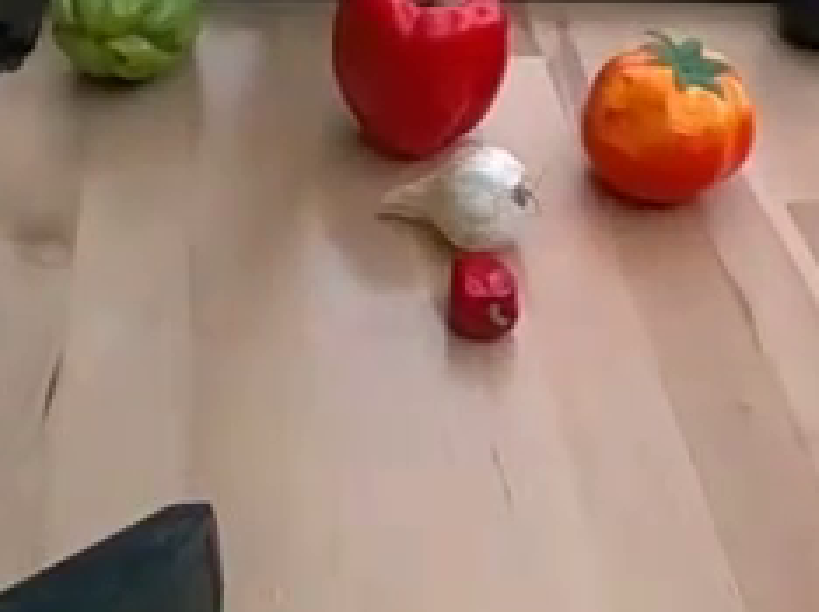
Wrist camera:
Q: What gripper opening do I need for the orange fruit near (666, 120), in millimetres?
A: My estimate is 78 millimetres.
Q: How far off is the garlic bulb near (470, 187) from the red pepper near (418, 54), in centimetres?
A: They're about 6.8 centimetres apart.
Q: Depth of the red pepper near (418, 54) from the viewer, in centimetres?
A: Around 50.6 centimetres.
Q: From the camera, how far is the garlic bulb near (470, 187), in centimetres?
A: Around 48.9 centimetres.
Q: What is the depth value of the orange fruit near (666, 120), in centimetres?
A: It's about 51.5 centimetres away.
